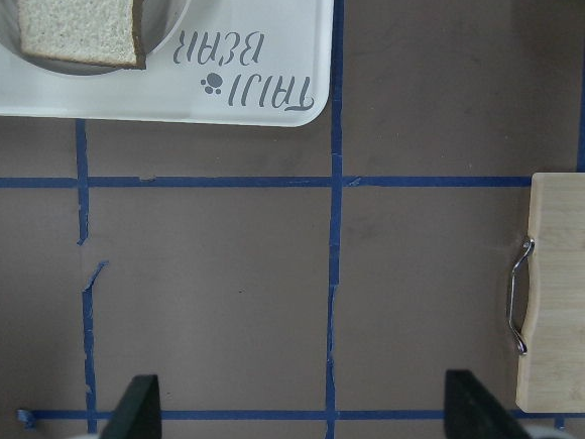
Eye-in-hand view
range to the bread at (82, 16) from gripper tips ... 356 millimetres
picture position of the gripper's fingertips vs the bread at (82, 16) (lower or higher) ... lower
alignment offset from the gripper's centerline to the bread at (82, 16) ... 163 millimetres left; 194 millimetres up
